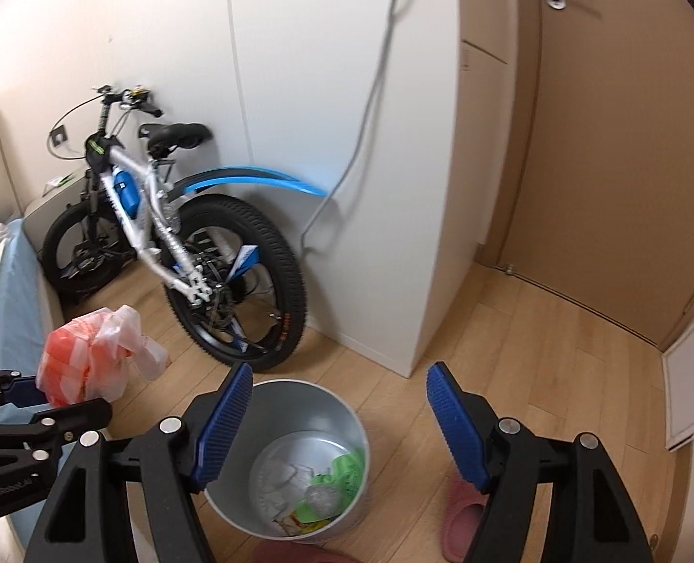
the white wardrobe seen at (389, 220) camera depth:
45.3 cm
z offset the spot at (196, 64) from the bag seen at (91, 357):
34.5 cm
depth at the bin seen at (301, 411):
47.2 cm
